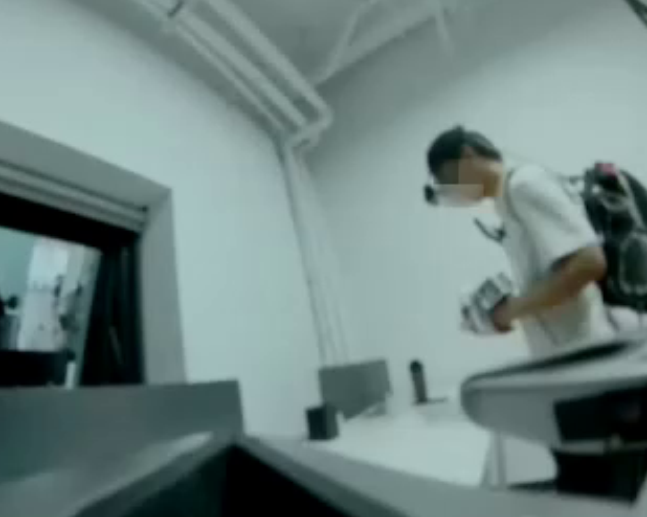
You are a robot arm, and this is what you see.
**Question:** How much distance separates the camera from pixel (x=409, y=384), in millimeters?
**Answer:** 1938 millimeters from the camera.

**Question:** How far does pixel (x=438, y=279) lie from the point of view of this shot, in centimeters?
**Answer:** 201 centimeters.

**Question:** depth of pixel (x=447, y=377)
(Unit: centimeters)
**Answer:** Roughly 185 centimeters from the viewpoint.

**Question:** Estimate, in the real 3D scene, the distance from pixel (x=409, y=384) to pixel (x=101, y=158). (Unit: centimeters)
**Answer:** Approximately 202 centimeters.

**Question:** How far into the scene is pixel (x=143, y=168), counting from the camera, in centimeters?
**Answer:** Estimated at 104 centimeters.

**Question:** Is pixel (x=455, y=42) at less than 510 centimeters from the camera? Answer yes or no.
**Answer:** yes

